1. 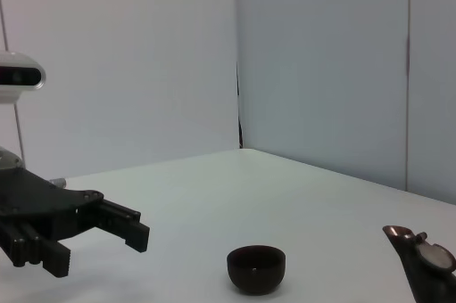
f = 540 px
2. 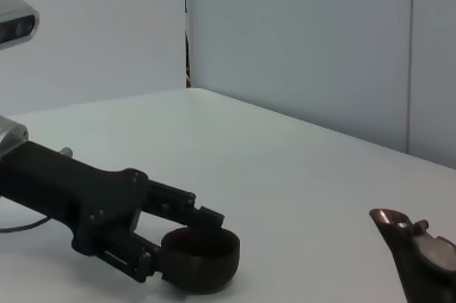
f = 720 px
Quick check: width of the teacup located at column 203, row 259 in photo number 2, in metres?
0.050 m.
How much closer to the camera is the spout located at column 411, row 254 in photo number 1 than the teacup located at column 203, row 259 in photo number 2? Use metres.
0.122 m.
